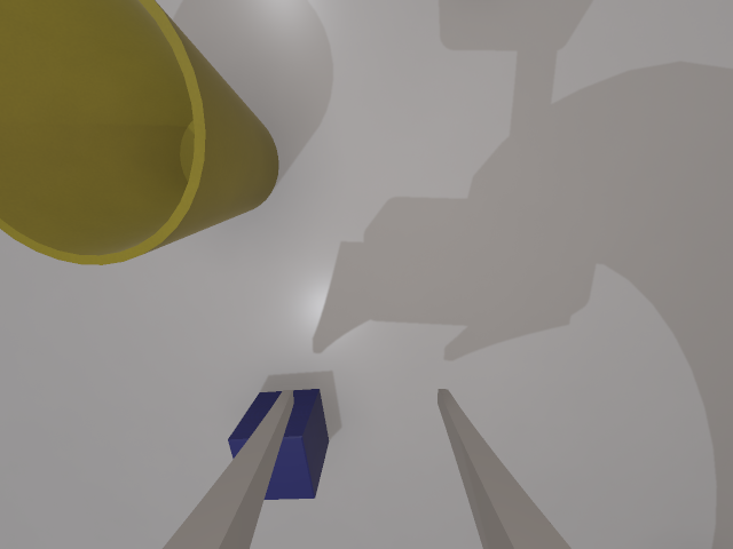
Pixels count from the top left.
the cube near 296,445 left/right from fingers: left by 3.7cm
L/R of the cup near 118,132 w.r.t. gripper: left
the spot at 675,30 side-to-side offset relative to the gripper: right by 14.3cm
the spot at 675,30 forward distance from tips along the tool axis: 2.1cm
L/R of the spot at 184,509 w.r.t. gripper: left
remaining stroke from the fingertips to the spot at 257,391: 3.6cm
